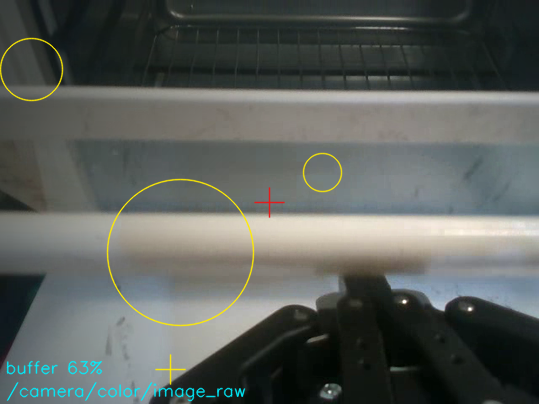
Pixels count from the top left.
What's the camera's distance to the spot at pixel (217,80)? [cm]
59.4 cm
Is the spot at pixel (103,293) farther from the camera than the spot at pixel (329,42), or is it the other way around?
the spot at pixel (329,42)
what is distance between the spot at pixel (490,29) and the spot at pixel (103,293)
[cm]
52.8 cm
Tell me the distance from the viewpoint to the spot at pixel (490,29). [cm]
61.6 cm
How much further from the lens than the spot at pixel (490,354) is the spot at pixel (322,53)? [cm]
50.3 cm
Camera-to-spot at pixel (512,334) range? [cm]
12.4 cm
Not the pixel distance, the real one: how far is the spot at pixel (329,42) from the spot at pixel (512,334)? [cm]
57.5 cm
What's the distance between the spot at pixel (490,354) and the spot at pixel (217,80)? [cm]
51.0 cm
